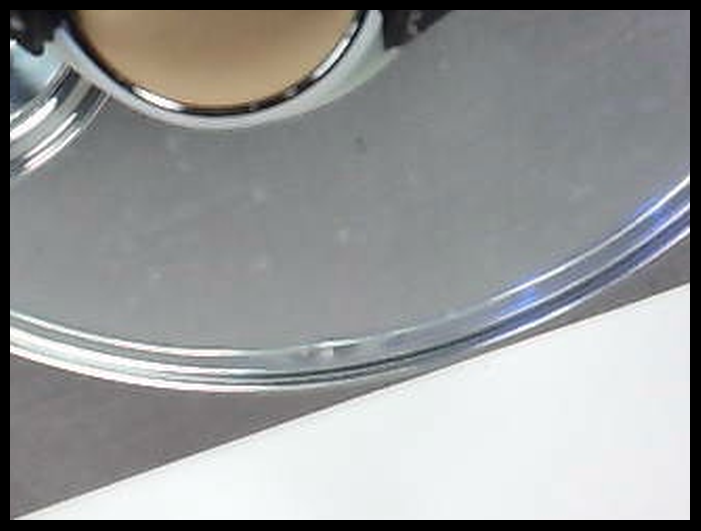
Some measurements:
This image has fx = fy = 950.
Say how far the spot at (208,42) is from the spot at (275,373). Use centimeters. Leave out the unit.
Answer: 9.8
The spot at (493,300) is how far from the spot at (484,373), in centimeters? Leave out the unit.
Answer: 66.5
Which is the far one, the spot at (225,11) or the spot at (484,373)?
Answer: spot at (484,373)
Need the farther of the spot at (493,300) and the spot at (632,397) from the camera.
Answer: spot at (632,397)
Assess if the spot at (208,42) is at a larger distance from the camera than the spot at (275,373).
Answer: No
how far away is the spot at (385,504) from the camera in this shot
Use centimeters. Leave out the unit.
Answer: 79.7
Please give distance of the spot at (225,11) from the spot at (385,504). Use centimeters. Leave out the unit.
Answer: 72.4
